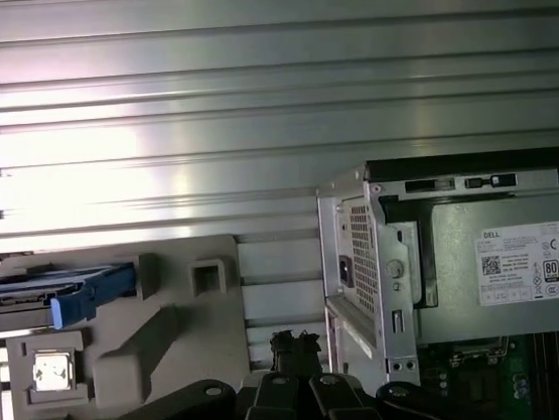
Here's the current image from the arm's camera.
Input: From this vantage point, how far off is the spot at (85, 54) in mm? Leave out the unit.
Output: 367
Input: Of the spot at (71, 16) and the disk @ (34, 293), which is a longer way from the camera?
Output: spot at (71, 16)
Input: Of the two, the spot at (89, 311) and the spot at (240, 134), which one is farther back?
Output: spot at (240, 134)
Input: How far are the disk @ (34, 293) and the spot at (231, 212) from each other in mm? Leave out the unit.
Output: 187
